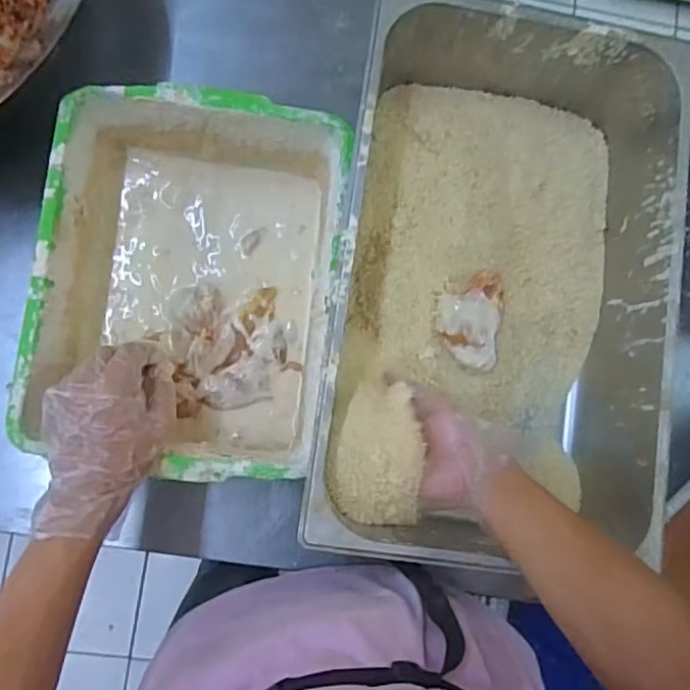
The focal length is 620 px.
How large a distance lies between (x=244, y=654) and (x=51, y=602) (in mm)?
143

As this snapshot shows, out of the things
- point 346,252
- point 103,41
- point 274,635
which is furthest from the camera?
point 103,41

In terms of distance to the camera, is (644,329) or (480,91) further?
(480,91)

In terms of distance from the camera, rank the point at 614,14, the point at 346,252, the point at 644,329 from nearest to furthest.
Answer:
1. the point at 346,252
2. the point at 644,329
3. the point at 614,14

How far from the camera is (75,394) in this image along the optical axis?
19.10 inches

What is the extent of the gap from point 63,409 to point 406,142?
0.452 meters

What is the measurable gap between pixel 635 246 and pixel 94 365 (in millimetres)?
541

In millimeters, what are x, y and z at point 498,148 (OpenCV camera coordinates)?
(174, -222, 701)

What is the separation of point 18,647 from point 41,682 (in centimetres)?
3.4

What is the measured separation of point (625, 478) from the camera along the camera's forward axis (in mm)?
597

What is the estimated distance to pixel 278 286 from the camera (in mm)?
656

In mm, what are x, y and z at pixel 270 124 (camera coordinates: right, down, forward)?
(-71, -214, 599)

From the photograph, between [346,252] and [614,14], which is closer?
[346,252]

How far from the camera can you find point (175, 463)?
537 millimetres

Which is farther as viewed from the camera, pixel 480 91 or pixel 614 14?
pixel 614 14

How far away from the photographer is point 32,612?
411 mm

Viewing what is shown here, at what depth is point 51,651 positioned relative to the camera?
42.1cm

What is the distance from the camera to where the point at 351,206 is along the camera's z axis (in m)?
0.561

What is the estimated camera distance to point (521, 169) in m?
0.699

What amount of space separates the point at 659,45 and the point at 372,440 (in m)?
0.475

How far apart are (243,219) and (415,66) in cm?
25.2

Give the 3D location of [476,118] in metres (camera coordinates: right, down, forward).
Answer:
(0.149, -0.256, 0.701)

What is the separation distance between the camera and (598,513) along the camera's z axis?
635 mm
